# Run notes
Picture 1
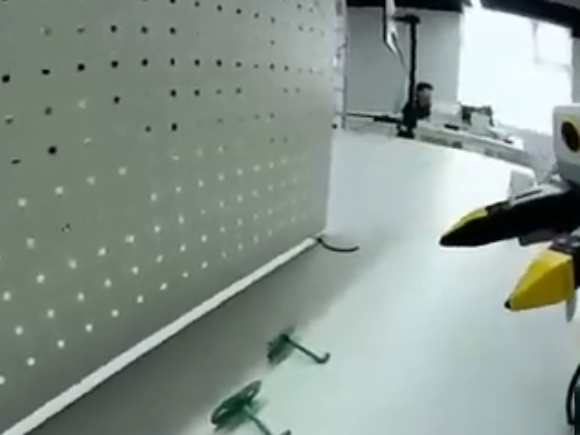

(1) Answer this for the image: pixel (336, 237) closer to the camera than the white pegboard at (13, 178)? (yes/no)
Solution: no
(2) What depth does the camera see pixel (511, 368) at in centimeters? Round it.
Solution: 30 cm
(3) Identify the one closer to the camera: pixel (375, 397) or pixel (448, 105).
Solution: pixel (375, 397)
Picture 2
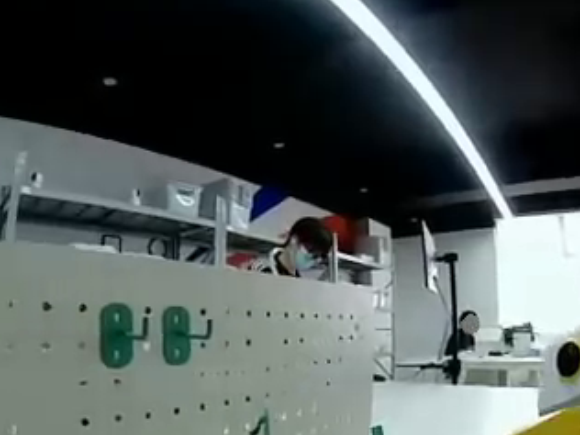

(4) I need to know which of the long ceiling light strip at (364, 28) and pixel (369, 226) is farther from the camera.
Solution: pixel (369, 226)
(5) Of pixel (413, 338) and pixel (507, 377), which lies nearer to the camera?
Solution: pixel (507, 377)
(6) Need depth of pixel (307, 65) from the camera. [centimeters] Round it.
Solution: 267 cm
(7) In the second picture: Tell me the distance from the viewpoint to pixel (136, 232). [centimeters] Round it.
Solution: 292 cm
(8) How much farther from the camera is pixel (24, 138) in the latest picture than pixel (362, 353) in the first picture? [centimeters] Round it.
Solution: 201 cm
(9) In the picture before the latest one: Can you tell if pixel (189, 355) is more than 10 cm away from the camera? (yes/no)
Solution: yes
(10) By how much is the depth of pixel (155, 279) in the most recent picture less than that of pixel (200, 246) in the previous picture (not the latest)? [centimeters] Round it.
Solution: 7 cm
